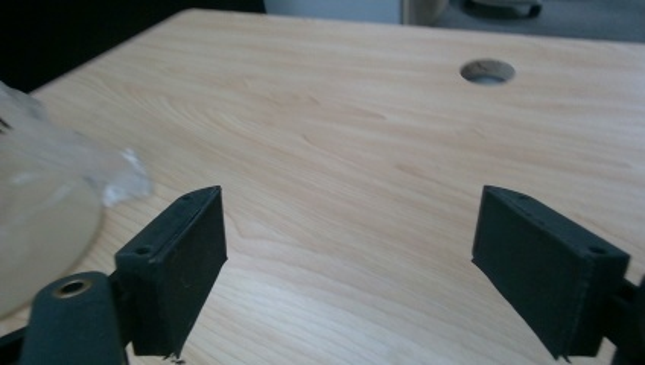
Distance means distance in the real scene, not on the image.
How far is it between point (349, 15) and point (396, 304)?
1.637 meters

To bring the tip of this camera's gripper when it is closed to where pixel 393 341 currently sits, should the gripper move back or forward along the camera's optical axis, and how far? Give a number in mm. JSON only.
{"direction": "forward", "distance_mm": 59}

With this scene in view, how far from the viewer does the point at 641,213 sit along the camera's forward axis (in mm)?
195

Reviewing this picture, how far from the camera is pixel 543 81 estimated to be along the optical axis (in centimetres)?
29.6

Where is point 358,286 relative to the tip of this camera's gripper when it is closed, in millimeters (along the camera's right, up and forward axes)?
(13, -55, 82)

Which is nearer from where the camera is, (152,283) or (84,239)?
(152,283)

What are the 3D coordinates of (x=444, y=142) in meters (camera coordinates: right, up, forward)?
(0.098, 0.032, 0.264)

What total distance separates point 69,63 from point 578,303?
1.521m

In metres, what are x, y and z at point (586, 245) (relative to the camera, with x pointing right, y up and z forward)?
(0.053, -0.013, 0.066)

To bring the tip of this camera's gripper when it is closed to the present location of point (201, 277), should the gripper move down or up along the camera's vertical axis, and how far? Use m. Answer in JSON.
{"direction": "down", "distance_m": 0.017}

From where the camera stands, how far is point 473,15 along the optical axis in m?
1.683

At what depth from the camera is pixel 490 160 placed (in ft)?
0.796

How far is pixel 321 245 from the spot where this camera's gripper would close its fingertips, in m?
0.112

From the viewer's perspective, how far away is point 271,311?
0.634 feet

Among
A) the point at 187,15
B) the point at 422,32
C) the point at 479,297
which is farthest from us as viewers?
the point at 187,15

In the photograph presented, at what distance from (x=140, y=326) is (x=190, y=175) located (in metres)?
0.239

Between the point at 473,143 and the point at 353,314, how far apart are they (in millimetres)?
162

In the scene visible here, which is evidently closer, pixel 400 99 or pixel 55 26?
pixel 400 99

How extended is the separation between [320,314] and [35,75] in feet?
4.581

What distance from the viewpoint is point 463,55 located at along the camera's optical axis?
0.350 metres

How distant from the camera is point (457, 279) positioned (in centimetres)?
18.7

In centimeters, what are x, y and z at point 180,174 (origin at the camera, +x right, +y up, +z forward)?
(-12.5, 0.7, 29.1)

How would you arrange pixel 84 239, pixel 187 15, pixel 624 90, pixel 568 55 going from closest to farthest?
1. pixel 84 239
2. pixel 624 90
3. pixel 568 55
4. pixel 187 15

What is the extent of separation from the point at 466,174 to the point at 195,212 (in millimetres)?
207

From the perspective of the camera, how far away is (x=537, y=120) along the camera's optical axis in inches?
10.36

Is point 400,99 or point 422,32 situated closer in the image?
point 400,99

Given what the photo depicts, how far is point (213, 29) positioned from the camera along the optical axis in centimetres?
52.4
